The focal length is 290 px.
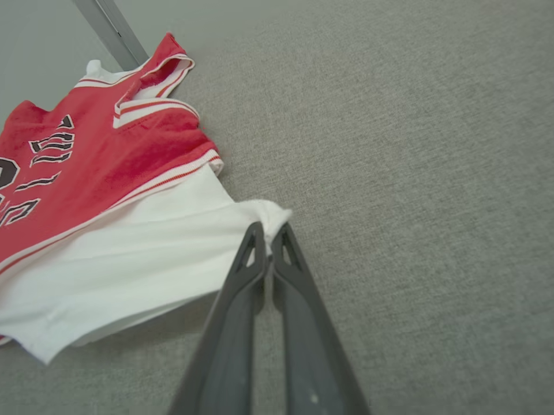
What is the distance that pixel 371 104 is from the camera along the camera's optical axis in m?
0.174

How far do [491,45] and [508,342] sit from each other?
0.572 feet

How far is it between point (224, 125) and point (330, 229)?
11.5 cm

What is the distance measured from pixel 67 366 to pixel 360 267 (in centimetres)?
15.1

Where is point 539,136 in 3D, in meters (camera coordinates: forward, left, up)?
(0.134, -0.120, 0.032)

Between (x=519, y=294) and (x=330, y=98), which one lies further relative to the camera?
(x=330, y=98)

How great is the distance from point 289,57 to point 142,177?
153mm

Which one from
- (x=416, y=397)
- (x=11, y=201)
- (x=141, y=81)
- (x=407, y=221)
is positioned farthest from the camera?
(x=141, y=81)

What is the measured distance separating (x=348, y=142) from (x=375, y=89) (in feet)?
0.156

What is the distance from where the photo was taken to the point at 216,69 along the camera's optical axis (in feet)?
0.871

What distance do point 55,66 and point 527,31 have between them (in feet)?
2.793

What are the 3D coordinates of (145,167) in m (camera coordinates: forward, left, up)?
(0.184, 0.088, 0.027)

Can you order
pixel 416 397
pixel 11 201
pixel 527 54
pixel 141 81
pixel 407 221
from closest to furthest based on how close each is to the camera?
pixel 416 397 → pixel 407 221 → pixel 527 54 → pixel 11 201 → pixel 141 81

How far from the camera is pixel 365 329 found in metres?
0.110

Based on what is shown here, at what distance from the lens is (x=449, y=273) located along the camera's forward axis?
0.372ft

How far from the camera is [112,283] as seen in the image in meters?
0.138

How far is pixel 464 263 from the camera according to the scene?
114 millimetres

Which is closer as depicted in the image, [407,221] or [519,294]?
[519,294]

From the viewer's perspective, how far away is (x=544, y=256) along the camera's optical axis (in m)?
0.107

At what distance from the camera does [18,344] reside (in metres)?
0.149

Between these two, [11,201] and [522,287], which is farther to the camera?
[11,201]

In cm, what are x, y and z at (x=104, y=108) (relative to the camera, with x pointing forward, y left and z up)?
(26.3, 16.7, 9.7)

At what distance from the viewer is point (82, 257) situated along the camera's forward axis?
0.494 ft
